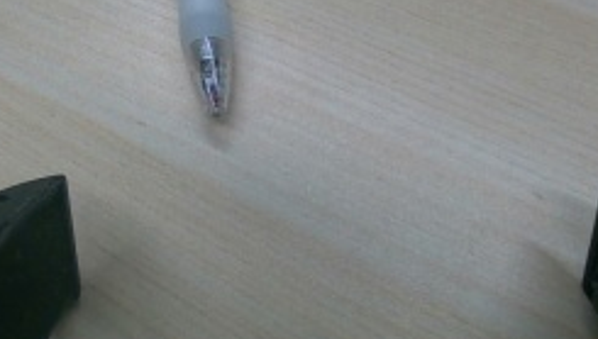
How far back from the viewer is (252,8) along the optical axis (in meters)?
0.13

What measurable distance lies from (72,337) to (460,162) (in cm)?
8.4

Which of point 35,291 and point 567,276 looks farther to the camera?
point 567,276

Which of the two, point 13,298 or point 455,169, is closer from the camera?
point 13,298

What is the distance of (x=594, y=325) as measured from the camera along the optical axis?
10.0cm

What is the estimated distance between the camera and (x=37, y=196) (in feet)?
0.24

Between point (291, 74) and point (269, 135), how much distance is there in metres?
0.02

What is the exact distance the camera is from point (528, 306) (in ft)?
0.33

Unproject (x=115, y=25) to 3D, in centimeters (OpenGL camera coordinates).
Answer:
(-4.4, 3.5, -12.6)

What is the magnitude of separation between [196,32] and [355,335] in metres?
0.07

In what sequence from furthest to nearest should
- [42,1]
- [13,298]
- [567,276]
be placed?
1. [42,1]
2. [567,276]
3. [13,298]

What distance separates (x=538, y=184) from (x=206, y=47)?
7.6 centimetres

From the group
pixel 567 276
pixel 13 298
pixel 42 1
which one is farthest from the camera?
pixel 42 1

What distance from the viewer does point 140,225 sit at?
0.10 meters

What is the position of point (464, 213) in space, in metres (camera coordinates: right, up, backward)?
(0.033, -0.009, -0.108)

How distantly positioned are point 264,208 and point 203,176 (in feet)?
0.05

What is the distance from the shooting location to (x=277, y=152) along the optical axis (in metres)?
0.11

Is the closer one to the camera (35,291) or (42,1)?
(35,291)

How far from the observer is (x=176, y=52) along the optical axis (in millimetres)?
123

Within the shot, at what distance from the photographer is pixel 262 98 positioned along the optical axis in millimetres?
118

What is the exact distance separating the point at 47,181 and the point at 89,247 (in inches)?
1.09

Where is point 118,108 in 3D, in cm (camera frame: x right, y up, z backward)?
(-4.0, 1.4, -11.6)

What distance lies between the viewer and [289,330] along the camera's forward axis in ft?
0.32
